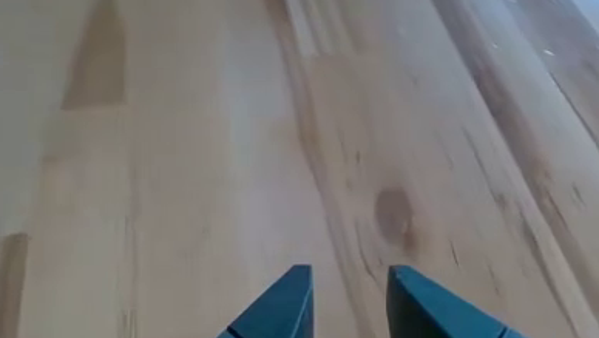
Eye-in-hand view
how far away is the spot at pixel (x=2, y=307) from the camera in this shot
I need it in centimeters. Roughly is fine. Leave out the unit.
19
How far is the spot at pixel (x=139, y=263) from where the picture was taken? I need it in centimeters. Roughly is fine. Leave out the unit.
20
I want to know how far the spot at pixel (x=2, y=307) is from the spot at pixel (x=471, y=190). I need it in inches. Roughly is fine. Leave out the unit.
8
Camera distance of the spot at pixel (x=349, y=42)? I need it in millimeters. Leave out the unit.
288
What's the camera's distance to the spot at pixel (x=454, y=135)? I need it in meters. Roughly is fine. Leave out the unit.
0.25
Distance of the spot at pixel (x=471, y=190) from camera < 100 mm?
No.
